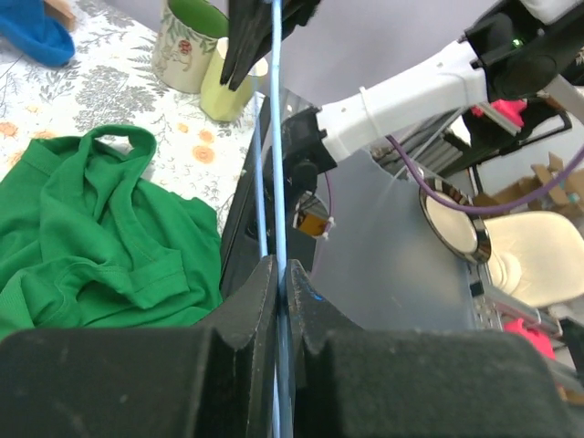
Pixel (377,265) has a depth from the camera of 619 mm.
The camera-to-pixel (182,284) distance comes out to 379 mm.
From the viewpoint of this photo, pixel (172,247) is 408 mm away.
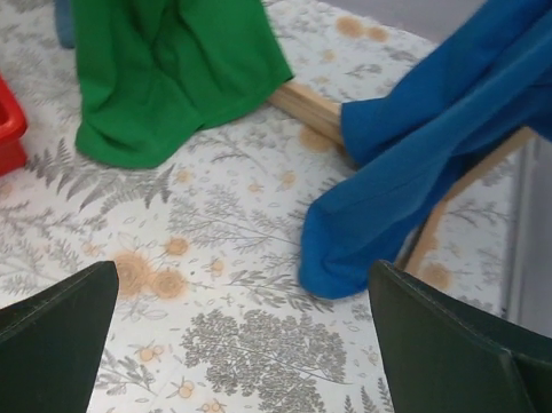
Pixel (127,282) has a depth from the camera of 419 mm.
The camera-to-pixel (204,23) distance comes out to 484 mm.
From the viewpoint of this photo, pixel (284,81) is 499 mm away.
